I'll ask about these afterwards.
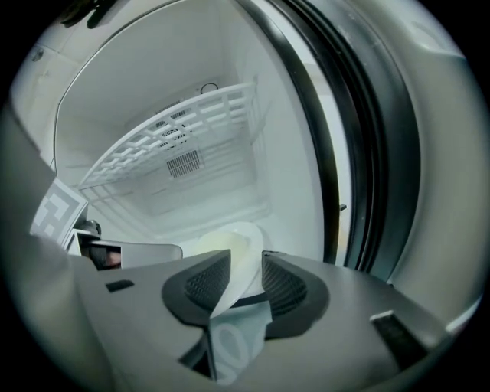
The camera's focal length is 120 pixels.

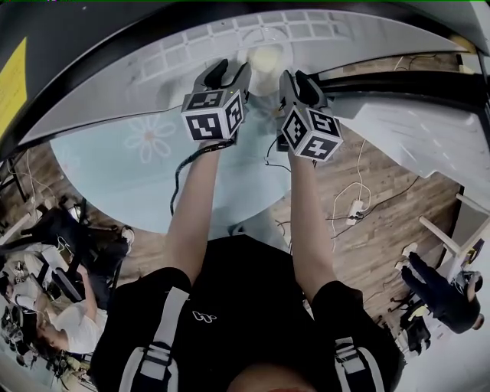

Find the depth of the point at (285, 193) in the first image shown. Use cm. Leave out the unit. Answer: 14.3
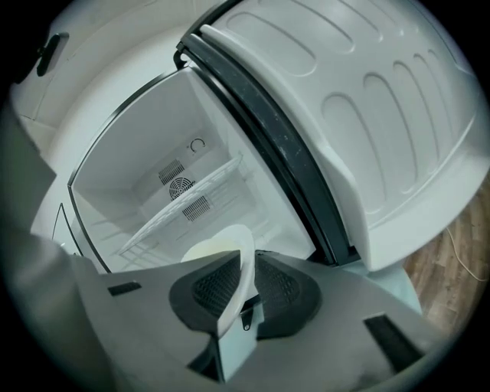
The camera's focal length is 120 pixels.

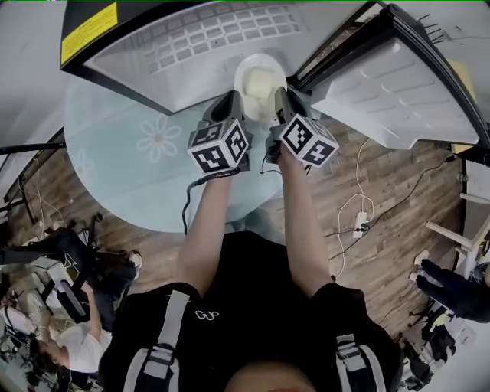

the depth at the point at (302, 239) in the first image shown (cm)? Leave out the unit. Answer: 12.6
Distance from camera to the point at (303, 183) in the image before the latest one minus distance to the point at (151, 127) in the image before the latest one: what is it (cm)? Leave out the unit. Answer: -8.3
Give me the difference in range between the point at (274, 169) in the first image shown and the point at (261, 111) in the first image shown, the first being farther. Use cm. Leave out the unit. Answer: 3.5
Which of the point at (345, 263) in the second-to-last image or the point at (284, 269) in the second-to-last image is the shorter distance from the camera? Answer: point at (284, 269) in the second-to-last image
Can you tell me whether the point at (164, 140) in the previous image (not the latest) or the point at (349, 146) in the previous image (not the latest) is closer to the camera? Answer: point at (349, 146) in the previous image (not the latest)
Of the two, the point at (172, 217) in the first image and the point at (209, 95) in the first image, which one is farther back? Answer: point at (172, 217) in the first image
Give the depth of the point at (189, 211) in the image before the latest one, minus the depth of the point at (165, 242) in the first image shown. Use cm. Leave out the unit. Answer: 8.1
